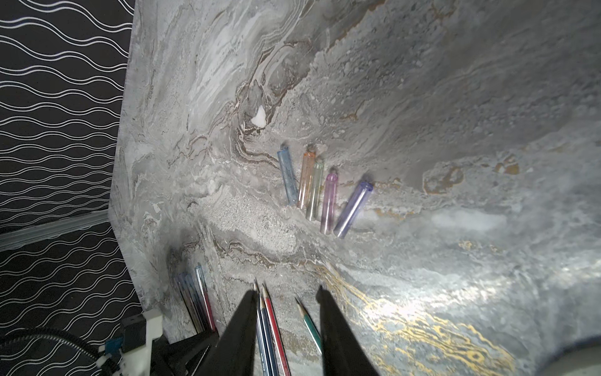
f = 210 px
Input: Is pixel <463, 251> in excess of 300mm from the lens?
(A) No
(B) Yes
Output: (A) No
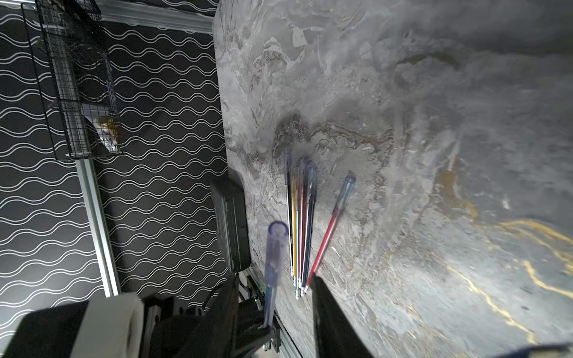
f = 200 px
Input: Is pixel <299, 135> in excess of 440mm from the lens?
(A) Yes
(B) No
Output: (B) No
